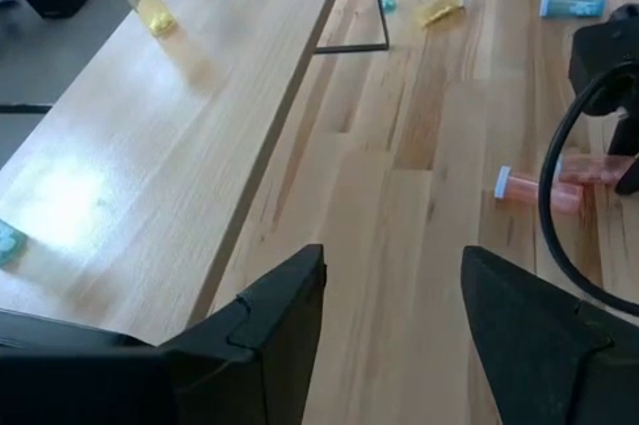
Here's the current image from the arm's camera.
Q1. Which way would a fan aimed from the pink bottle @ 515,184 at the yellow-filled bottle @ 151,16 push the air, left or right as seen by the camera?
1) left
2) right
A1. 1)

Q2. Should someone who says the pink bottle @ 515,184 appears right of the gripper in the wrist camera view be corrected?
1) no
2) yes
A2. 1)

